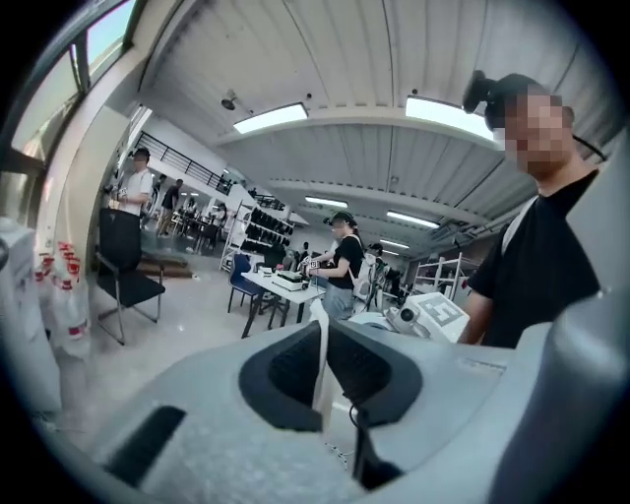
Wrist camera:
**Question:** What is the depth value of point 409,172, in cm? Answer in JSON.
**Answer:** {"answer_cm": 211.2}

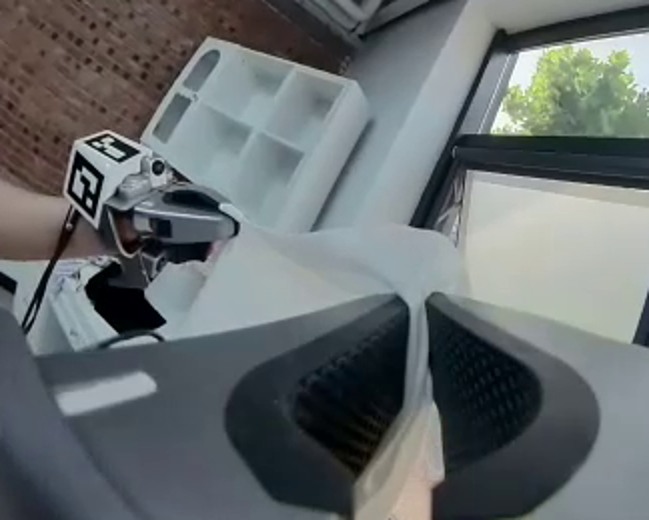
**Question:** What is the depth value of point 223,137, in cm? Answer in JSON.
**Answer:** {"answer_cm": 143.9}

